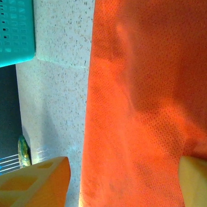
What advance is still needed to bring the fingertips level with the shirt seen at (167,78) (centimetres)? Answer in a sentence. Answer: Looking down the gripper's axis, the fingertips are behind the shirt seen at (167,78) by 2.4 cm.
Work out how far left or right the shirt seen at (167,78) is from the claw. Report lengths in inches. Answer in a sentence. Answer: To line the gripper up with the shirt seen at (167,78), it needs to move 0.9 in to the right.
